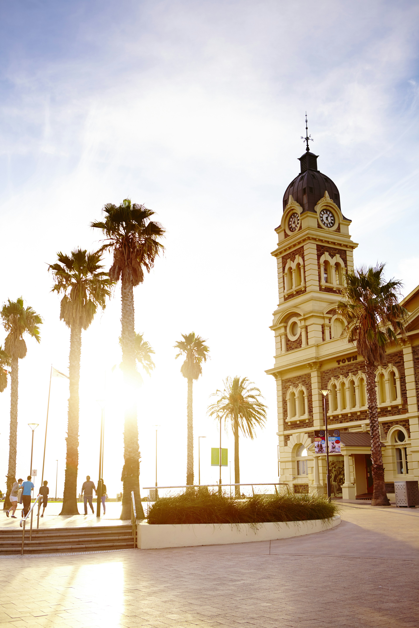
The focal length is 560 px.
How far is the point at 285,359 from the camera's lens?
4200cm

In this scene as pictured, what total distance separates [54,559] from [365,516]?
12.3 metres

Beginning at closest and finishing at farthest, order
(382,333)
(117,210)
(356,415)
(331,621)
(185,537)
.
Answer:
(331,621)
(185,537)
(117,210)
(382,333)
(356,415)

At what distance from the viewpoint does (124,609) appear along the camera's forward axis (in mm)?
7680

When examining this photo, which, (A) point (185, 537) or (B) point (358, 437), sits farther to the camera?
(B) point (358, 437)

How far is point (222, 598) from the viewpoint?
8.31m

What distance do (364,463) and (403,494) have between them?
9.06 m

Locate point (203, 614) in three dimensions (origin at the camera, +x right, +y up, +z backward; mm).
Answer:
(-84, -3983, -7363)

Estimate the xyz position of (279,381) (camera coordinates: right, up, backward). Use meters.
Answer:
(5.37, -5.16, -42.53)

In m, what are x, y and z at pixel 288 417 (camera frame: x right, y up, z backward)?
(5.79, -7.64, -40.88)

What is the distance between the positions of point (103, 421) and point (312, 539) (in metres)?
12.3

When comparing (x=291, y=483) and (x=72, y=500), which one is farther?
(x=291, y=483)

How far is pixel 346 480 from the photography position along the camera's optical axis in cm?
3272

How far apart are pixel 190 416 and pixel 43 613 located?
3521cm

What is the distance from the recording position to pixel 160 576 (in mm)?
10398

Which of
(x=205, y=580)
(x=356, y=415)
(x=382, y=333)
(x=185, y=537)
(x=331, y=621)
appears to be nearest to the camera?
(x=331, y=621)

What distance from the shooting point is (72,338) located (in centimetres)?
2709

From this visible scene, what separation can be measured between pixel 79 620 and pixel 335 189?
42.5 meters

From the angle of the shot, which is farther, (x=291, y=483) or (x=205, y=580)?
(x=291, y=483)

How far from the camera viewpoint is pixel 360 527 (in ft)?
58.1

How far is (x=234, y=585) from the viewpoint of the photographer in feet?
30.6

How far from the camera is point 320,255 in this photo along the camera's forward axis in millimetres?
42406

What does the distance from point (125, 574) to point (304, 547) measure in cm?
515
